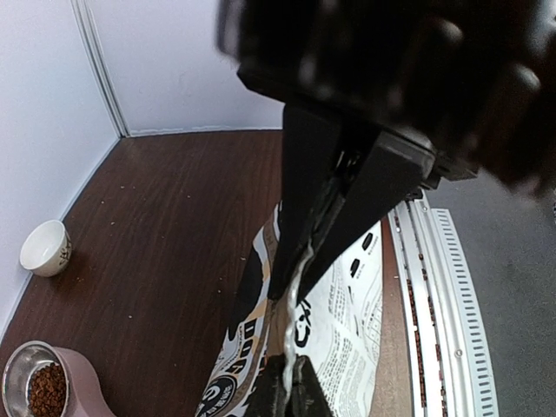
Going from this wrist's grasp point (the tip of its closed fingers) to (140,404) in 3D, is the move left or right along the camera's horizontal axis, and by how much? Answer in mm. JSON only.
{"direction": "left", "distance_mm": 198}

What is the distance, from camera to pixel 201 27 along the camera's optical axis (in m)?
0.582

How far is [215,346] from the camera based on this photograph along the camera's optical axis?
0.368 meters

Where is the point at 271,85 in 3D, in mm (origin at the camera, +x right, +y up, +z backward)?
(-5, 43, -89)

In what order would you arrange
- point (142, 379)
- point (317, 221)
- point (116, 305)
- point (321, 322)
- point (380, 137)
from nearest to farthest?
point (380, 137) → point (317, 221) → point (321, 322) → point (142, 379) → point (116, 305)

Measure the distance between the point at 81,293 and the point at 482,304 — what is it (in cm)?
67.6

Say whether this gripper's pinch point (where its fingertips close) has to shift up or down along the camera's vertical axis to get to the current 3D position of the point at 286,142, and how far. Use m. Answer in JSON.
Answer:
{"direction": "up", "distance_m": 0.077}

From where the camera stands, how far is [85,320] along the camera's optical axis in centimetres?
38.8

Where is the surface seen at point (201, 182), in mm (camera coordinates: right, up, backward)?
(-177, 75, -598)

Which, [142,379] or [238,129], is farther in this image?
[238,129]

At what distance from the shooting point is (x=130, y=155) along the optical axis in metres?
0.689

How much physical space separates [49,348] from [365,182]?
446 mm

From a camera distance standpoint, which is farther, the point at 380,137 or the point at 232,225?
the point at 232,225

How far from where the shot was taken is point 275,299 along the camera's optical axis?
0.381ft

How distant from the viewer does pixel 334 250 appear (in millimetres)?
104

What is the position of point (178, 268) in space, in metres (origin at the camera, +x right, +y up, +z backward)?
(-0.177, -0.083, -0.457)

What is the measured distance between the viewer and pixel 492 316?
36.2 cm

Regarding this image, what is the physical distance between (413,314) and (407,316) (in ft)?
0.037

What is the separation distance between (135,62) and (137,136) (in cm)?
21.8

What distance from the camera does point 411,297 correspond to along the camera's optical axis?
16.05 inches

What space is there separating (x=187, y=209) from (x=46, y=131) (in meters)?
0.409

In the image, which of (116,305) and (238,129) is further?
(238,129)

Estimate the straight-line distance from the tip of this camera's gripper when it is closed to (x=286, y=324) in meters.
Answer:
0.017

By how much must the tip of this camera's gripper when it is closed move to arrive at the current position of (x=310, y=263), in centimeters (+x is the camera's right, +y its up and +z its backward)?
(0.8, 3.6, -1.7)

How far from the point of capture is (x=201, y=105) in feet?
2.435

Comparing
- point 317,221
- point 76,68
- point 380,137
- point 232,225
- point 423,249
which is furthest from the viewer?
point 76,68
